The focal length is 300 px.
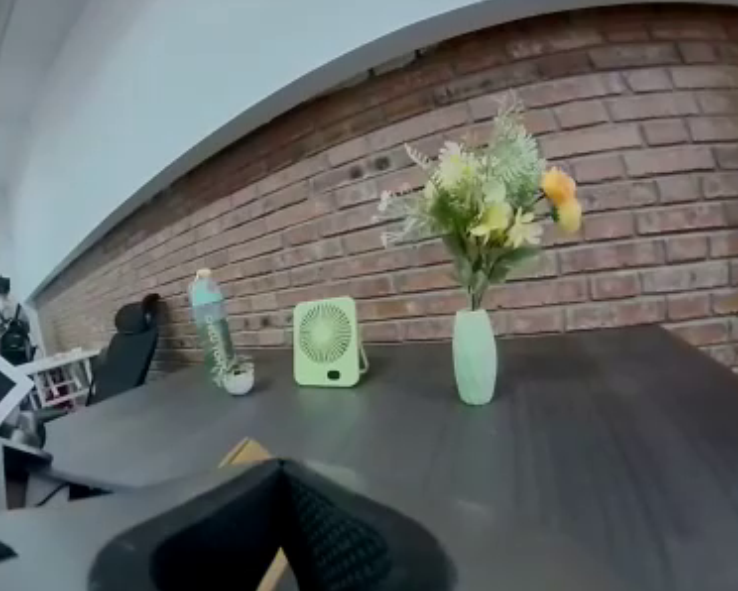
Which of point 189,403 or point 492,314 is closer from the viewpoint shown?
point 189,403

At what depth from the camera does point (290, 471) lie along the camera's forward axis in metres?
0.09

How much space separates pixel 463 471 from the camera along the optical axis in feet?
0.89

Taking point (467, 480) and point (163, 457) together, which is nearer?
point (467, 480)

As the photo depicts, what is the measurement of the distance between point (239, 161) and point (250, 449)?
3.044 feet

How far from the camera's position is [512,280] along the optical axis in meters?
0.66

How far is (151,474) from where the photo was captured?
0.878 ft

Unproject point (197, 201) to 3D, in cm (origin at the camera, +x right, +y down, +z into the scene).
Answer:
(-60.6, -35.9, 95.1)

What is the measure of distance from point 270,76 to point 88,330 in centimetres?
218.2

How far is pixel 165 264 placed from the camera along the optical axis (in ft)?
3.52

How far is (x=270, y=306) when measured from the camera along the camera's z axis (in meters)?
0.90

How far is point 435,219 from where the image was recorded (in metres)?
0.34

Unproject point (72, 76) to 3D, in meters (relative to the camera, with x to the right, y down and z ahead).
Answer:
(-1.680, -1.439, 1.039)

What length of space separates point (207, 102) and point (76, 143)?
1.20 metres

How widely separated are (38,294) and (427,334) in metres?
3.96

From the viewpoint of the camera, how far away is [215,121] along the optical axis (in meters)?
0.71

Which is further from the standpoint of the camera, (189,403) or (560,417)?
(189,403)
